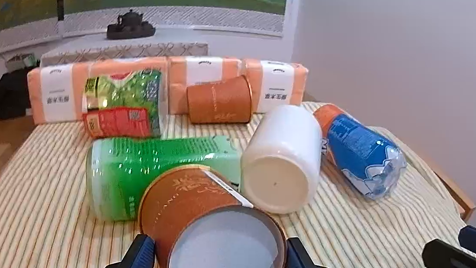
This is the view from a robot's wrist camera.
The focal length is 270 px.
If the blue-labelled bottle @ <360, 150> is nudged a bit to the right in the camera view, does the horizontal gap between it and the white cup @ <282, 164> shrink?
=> no
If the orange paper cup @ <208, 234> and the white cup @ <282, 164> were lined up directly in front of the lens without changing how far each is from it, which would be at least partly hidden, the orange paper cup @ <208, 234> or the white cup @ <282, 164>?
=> the white cup
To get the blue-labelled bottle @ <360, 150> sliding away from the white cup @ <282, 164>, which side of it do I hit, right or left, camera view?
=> left
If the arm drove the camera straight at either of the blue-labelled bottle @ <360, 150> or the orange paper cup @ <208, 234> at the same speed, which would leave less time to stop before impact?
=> the orange paper cup
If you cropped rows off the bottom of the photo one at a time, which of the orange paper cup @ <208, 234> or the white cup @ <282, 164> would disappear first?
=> the orange paper cup
